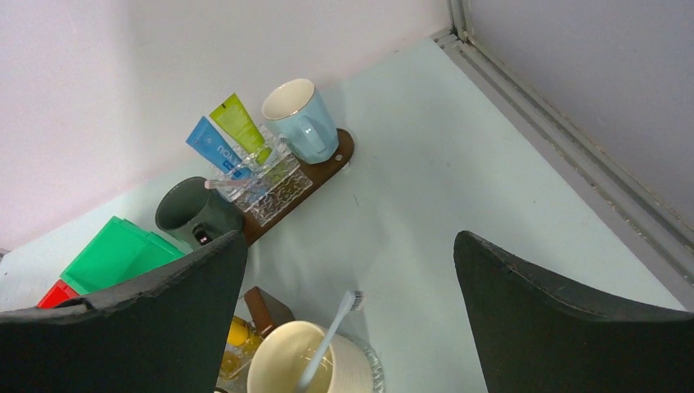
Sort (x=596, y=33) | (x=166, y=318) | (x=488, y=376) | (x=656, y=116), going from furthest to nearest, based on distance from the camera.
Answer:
(x=596, y=33), (x=656, y=116), (x=488, y=376), (x=166, y=318)

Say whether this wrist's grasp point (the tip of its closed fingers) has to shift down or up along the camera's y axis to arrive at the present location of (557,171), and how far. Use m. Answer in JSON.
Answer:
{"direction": "up", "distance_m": 0.049}

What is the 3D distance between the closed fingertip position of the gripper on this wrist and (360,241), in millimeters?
317

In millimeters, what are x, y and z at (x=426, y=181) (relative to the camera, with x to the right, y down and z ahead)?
(104, -23, 478)

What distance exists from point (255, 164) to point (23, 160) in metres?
0.56

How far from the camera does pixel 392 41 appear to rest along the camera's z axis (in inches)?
27.78

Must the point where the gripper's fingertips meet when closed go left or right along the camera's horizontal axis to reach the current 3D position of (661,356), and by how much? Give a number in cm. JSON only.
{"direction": "right", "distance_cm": 4.8}

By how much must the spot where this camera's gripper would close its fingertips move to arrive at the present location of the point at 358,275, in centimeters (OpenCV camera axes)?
(1.1, 7.9, 28.6)

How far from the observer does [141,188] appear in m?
0.76

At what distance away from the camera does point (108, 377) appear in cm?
6.6

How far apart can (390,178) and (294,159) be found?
13.9 cm

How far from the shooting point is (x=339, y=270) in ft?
1.48

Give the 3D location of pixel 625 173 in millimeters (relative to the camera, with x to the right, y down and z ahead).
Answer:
(321, -28, 405)

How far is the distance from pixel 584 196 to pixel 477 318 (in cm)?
34.1

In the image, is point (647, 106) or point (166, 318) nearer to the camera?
point (166, 318)

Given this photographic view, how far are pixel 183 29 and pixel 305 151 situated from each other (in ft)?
1.08

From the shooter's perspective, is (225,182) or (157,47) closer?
(225,182)

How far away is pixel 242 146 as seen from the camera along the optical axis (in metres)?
0.50

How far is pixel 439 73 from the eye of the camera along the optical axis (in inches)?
23.54

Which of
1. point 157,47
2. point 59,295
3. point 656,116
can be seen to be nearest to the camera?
point 656,116

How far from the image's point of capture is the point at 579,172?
414 millimetres

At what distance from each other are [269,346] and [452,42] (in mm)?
612

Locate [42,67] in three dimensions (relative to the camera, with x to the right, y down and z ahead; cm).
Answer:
(-52.2, -22.1, 59.1)

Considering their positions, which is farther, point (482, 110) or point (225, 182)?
point (482, 110)

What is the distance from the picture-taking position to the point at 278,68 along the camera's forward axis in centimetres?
68.8

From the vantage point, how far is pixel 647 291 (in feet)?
1.03

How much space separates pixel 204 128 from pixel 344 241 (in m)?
0.24
